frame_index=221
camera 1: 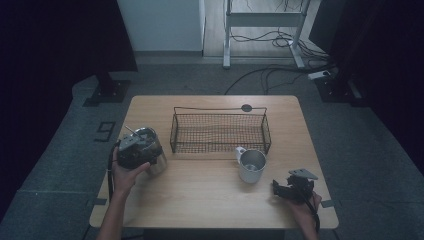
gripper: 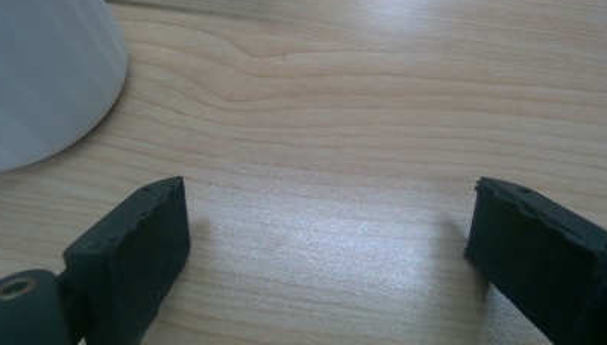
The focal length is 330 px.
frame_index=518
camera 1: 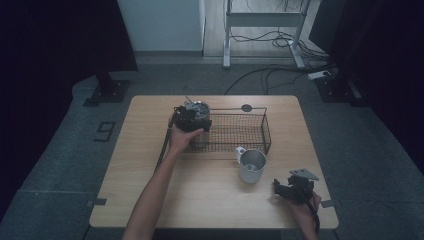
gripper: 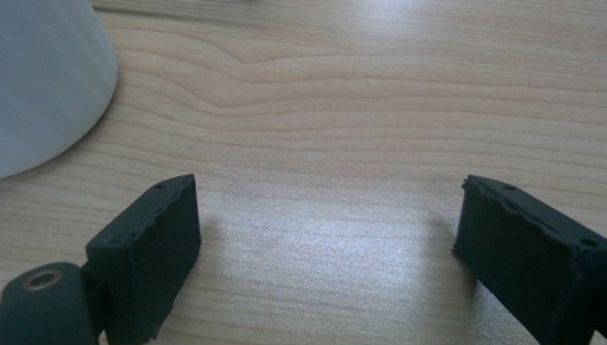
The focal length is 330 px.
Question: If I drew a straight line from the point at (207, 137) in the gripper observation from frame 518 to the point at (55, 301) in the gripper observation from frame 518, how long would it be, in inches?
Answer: 3.1 inches

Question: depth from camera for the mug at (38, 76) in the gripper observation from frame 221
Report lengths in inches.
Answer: 3.6 inches

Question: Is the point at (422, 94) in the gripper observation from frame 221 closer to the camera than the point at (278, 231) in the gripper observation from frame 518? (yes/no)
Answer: No

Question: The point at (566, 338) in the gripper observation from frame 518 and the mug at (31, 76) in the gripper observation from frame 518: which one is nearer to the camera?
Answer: The point at (566, 338) in the gripper observation from frame 518

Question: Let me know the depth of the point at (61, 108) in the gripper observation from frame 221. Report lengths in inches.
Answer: 4.0 inches

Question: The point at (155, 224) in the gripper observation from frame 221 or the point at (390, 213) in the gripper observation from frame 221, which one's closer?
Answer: The point at (155, 224) in the gripper observation from frame 221

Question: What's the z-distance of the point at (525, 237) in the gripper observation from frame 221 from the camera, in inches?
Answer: 2.7 inches

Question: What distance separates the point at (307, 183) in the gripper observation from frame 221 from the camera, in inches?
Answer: 4.4 inches

